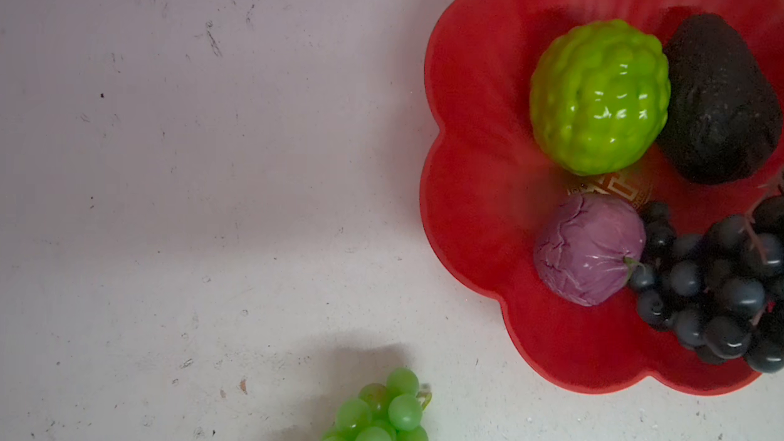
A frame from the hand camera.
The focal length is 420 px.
A straight line from the blackish avocado seen at [721, 134] to the bumpy green ball seen at [600, 81] would be 0.077 metres long.
From the image, the width of the bumpy green ball is estimated at 0.072 metres.
The bumpy green ball sits 0.215 metres from the camera.
The camera is separated from the blackish avocado by 0.232 metres.
